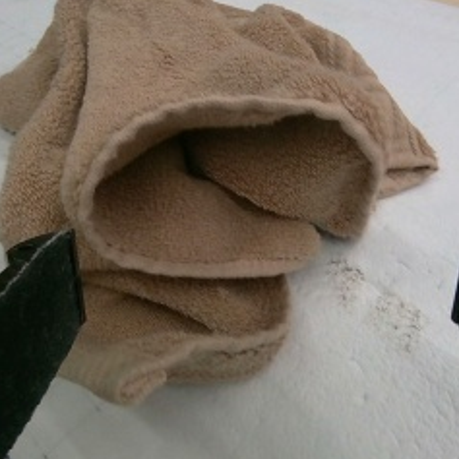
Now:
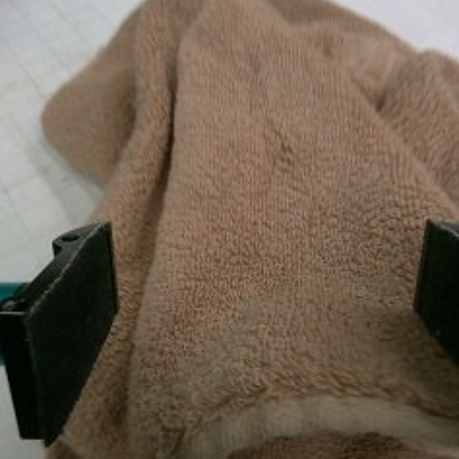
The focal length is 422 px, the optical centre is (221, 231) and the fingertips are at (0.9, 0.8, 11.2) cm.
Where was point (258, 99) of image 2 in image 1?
[145, 34]
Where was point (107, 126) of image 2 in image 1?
[40, 90]
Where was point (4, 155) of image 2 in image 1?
out of view
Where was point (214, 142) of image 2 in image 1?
[115, 59]
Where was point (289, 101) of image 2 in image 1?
[167, 30]
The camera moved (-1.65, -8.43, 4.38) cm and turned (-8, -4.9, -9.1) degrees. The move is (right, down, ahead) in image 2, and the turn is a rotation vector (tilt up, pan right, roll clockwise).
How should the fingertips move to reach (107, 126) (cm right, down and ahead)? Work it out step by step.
Same point in image 1: (40, 90)
Lens distortion: small
Corrected for the turn = (40, 90) rotated by (8, 4.9, 9.1) degrees = (101, 1)
Parallax in y = 1 - 126 = -125 px
Pixels from centre = 1 - 231 = -230 px
Depth = (focal length · move down - pixels from centre · move ahead) / parallax = (422 · (-8.43) - (-230) · 4.38) / (-125) = (-3557.46 - (-1007.4)) / (-125) = -2550.06 / (-125) = 20.4 cm
Right of the camera = (x - centre x) · depth / focal length = (107 - 221) · 20.4 / 422 = -5.5 cm
Down from the camera = (y - centre y) · depth / focal length = (126 - 231) · 20.4 / 422 = -5.1 cm
From the fingertips = (right, down, depth) - fingertips = (-5.5, -5.1, 20.4) - (0.9, 0.8, 11.2) = (-6.4, -5.9, 9.2) cm
Would the fingertips close on that exact spot? no
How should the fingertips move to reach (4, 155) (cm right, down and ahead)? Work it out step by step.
Same point in image 1: out of view, so can't triangulate
Depth ≈ 23.9 cm
Right of the camera = (x - centre x) · depth / focal length = (4 - 221) · 23.9 / 422 = -12.3 cm
Down from the camera = (y - centre y) · depth / focal length = (155 - 231) · 23.9 / 422 = -4.3 cm
From the fingertips = (right, down, depth) - fingertips = (-12.3, -4.3, 23.9) - (0.9, 0.8, 11.2) = (-13.2, -5.1, 12.7) cm
Would the fingertips close on that exact spot? no
